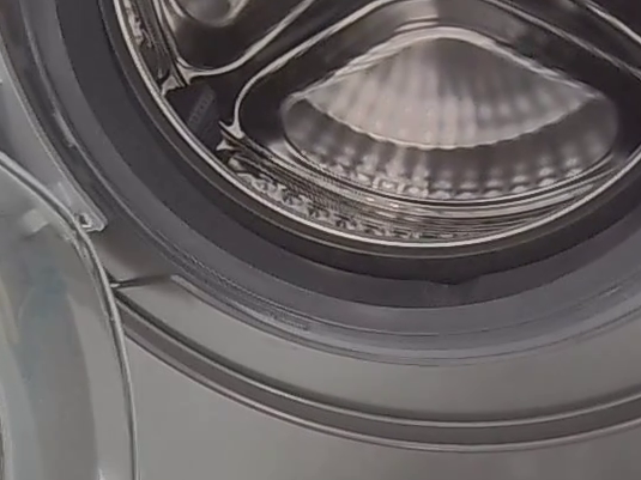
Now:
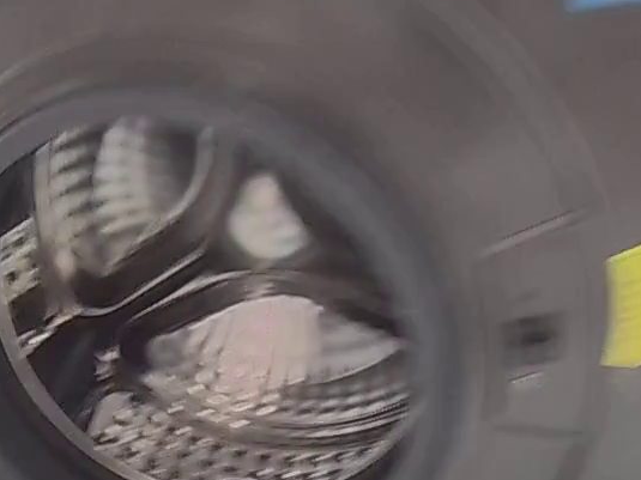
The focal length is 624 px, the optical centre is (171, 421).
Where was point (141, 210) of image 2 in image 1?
out of view
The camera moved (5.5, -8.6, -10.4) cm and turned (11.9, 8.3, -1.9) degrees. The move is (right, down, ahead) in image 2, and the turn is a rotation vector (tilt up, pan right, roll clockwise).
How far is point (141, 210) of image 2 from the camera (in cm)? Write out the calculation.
Match in image 1: out of view, so can't triangulate
Estimated depth ~ 60.7 cm
